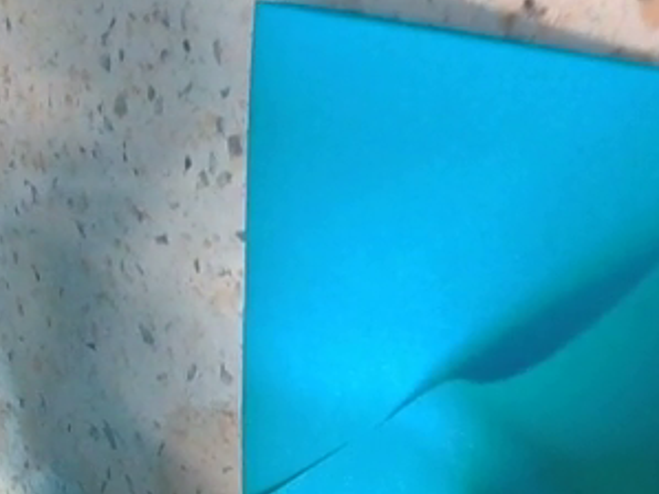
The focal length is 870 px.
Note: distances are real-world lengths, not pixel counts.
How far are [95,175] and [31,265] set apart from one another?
3.4 cm

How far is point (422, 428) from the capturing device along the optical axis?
0.091 meters

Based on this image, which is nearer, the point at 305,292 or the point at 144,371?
the point at 305,292

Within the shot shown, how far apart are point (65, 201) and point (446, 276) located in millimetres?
89

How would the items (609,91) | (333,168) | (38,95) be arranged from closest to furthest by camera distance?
(609,91), (333,168), (38,95)

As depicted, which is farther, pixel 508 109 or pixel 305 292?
pixel 305 292

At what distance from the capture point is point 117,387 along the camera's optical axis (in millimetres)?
152

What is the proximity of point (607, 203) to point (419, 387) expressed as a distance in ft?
0.100

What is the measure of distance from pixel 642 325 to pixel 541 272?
1.1 cm

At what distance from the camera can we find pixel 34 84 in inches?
6.17

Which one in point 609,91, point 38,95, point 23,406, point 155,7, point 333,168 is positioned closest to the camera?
point 609,91

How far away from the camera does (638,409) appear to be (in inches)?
2.81

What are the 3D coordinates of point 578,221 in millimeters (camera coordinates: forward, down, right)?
(74, -2, 22)

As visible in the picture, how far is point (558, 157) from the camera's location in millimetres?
75

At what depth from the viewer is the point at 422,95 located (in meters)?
0.086

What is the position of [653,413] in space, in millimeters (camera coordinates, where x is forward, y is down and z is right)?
(70, 14, 28)

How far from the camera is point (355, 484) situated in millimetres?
102

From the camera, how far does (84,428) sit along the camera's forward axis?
165 millimetres

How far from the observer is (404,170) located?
89 millimetres

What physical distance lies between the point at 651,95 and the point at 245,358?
0.067 metres

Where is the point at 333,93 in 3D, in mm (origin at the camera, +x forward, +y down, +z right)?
(95, -16, 1)

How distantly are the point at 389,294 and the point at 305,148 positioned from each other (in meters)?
0.020

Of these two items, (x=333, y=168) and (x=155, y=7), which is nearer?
(x=333, y=168)
